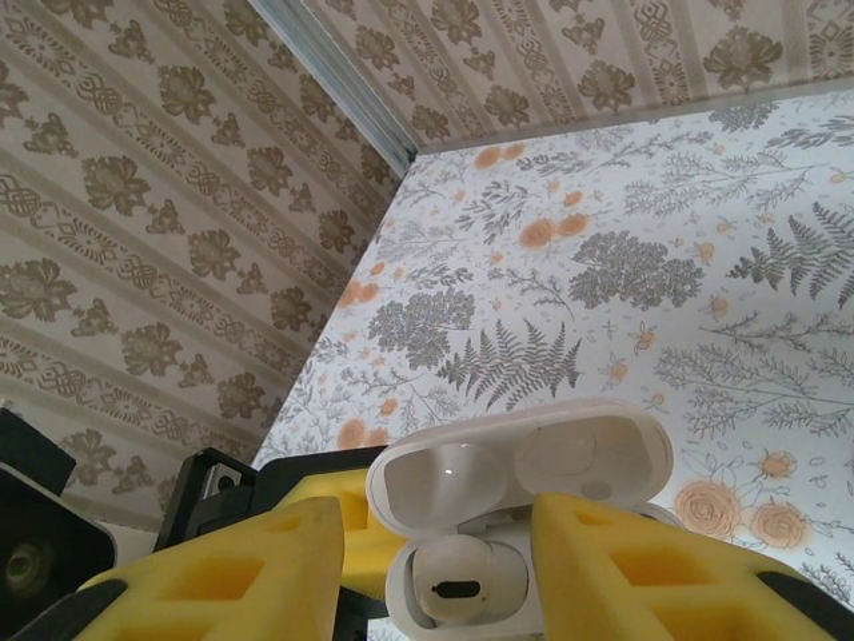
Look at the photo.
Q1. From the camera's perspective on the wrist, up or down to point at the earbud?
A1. down

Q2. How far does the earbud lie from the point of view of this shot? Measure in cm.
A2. 9.8

